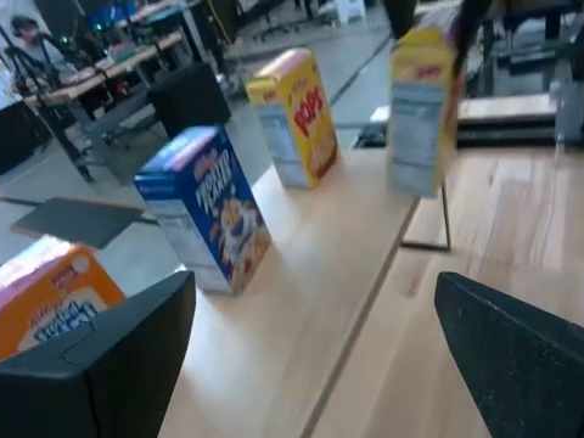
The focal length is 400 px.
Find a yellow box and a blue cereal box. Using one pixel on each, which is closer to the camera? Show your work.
Yellow box: pixel (288, 99), depth ≈ 37.5 cm
Blue cereal box: pixel (191, 181), depth ≈ 27.7 cm
Comparison: 27.7 < 37.5
Closer: blue cereal box
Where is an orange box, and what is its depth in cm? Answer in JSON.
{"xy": [51, 287], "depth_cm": 21.6}
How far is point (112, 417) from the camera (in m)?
0.066
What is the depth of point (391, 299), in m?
0.462
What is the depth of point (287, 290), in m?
0.315
